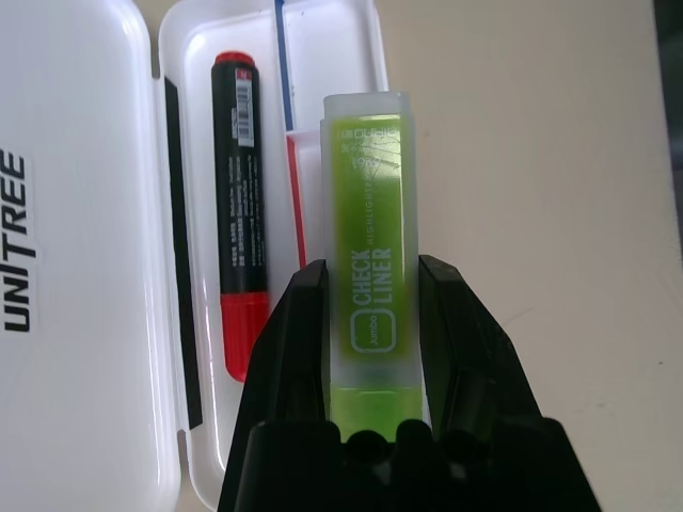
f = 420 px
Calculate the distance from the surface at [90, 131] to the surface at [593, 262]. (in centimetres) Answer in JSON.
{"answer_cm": 18.4}

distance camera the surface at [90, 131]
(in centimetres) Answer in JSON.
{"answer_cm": 14.6}

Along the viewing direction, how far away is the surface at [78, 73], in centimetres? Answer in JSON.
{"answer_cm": 14.4}

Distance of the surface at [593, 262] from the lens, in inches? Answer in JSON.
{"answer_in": 5.9}

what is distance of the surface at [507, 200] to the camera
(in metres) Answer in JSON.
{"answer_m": 0.157}

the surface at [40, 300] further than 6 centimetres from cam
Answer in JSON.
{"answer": true}

